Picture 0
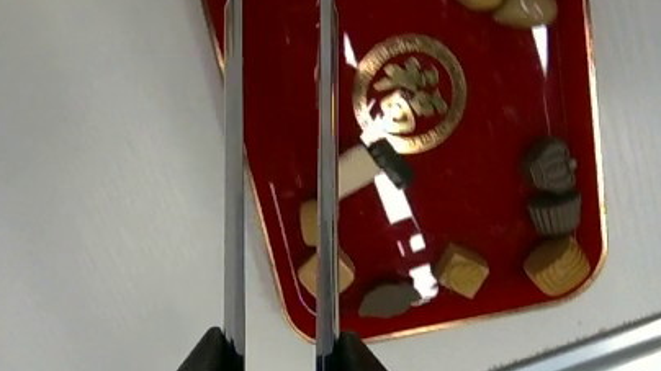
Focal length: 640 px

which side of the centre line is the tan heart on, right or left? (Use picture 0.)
Right.
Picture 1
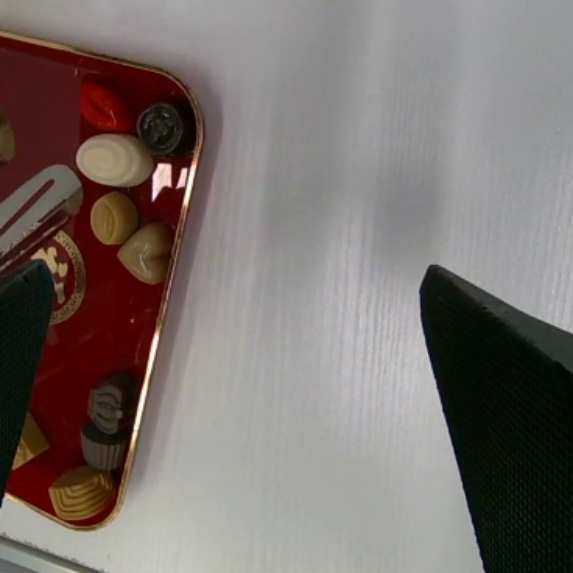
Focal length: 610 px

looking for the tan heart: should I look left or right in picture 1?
Left.
